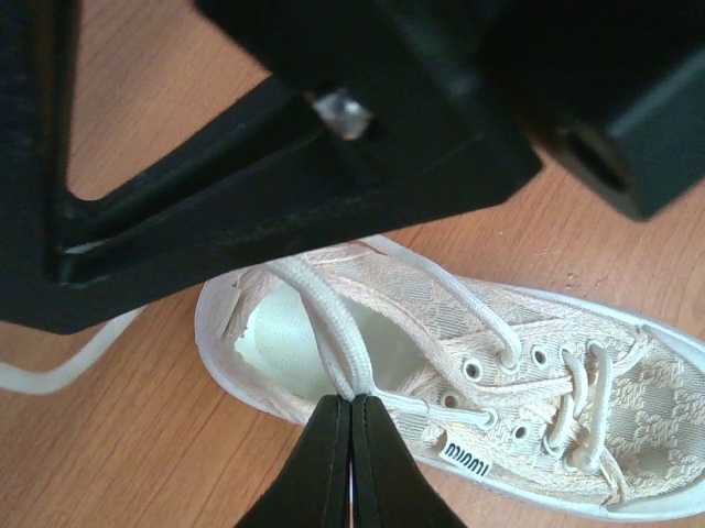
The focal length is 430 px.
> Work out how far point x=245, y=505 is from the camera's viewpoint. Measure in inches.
~7.8 inches.
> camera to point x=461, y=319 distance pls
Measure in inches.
~6.1 inches.
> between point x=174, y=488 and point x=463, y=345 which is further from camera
Point x=174, y=488.
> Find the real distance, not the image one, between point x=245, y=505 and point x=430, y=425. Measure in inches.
~4.2 inches.
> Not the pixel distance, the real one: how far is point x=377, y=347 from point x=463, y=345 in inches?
~1.2 inches.
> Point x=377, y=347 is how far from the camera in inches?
~6.3 inches.
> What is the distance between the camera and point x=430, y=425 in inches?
~5.9 inches.
